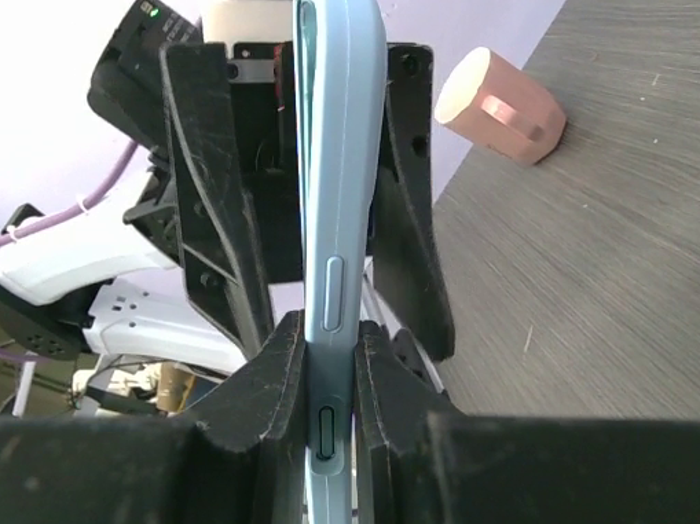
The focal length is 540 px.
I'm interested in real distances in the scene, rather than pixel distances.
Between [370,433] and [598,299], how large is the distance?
15.11 inches

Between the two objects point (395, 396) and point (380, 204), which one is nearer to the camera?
point (395, 396)

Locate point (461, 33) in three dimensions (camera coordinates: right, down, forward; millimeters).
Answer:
(143, -294, 694)

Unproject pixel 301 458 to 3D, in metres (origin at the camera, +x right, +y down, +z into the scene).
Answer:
(-0.010, 0.040, 0.110)

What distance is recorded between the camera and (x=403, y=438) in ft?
0.23

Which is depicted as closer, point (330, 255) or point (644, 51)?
point (330, 255)

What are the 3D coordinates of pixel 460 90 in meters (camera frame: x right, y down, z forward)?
(0.106, -0.165, 0.520)

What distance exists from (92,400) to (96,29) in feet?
1.72

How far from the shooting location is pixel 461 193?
68.0 centimetres

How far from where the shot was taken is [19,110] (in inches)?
25.85

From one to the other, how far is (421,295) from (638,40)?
458 mm

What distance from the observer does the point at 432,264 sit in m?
0.17

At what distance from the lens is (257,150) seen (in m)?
0.20

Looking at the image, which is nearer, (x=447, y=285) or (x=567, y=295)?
(x=567, y=295)

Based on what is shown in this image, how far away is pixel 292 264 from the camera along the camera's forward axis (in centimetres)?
18.6

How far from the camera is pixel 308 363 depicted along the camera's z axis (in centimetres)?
11.8

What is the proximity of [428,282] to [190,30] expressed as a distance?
18.4 cm

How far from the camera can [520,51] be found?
71.1 centimetres

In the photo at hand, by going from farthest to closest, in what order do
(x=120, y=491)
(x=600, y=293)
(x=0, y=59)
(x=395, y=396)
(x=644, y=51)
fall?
1. (x=0, y=59)
2. (x=644, y=51)
3. (x=600, y=293)
4. (x=395, y=396)
5. (x=120, y=491)

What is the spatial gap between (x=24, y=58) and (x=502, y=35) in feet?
1.95

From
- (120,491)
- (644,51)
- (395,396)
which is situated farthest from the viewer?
(644,51)

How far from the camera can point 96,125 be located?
673 mm

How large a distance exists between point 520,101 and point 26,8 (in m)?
0.56
